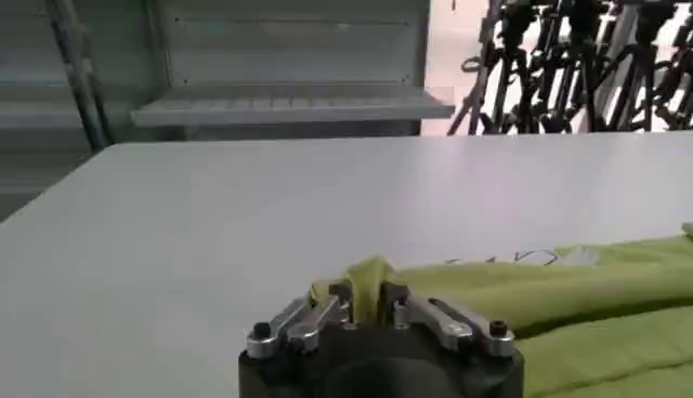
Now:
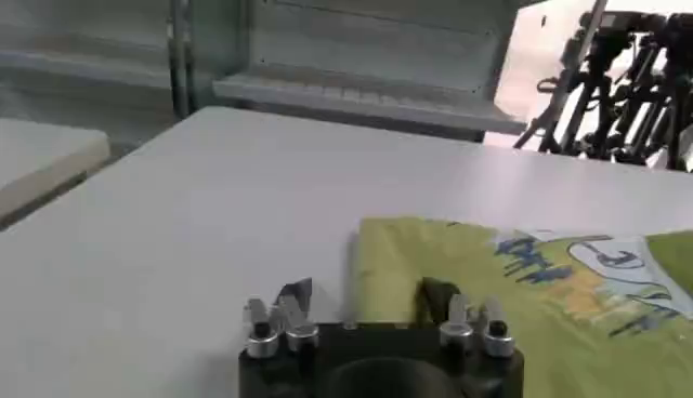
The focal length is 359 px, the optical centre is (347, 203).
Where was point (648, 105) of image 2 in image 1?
[561, 71]
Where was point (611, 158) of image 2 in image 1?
[539, 126]
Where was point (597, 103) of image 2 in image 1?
[516, 76]
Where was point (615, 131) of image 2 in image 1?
[537, 99]
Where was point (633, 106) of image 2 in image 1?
[549, 74]
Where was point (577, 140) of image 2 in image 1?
[506, 112]
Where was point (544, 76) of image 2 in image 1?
[465, 56]
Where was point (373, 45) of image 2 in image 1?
[296, 50]
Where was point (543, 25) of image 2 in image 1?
[453, 9]
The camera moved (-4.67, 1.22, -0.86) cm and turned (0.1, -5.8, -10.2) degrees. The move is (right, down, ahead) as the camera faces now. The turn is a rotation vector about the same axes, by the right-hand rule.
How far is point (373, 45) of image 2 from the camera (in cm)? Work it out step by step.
Match in image 1: (296, 50)
Lens distortion: small
Corrected for the turn = (296, 50) rotated by (-0.1, 5.8, 10.2) degrees = (360, 48)
Parallax in x = 360 − 373 = -13 px
Pixels from centre = 360 − 347 = 13 px
Depth = (focal length × move right − pixels from centre × move ahead) ÷ parallax = (359 × (-4.67) − 13 × (-0.86)) ÷ (-13) = (-1676.53 − (-11.18)) ÷ (-13) = -1665.35 ÷ (-13) = 128.1 cm
